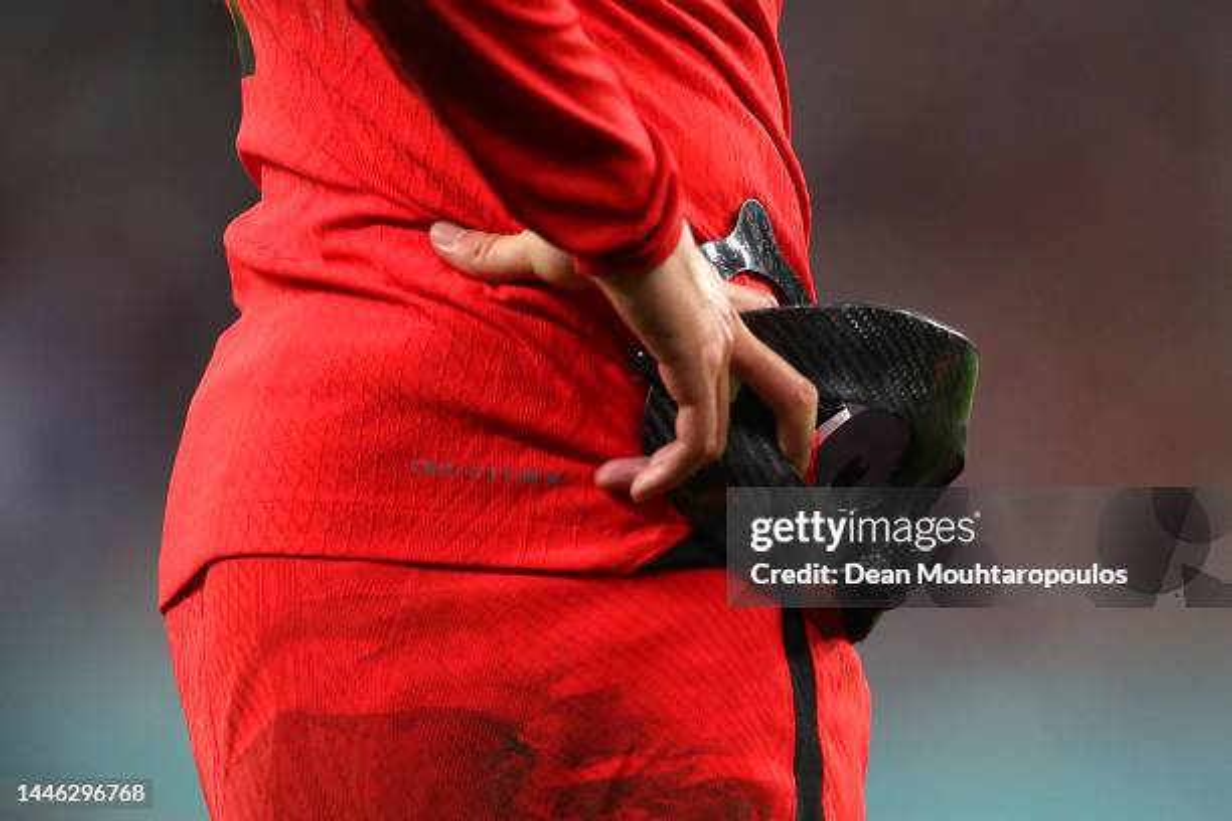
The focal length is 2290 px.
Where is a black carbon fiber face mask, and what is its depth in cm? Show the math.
Location: (852, 377)
Endpoints: (651, 389), (973, 393)
Size in pixels = sqrt((973 - 651)^2 + (393 - 389)^2) = 322 px
Actual size: about 14.5 cm
Depth = focal length * actual size / size in pixels = 2290 * 14.5 / 322 = 103.1 cm
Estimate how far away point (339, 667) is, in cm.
98.1
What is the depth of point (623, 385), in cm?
100.6
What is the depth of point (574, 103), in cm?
91.0
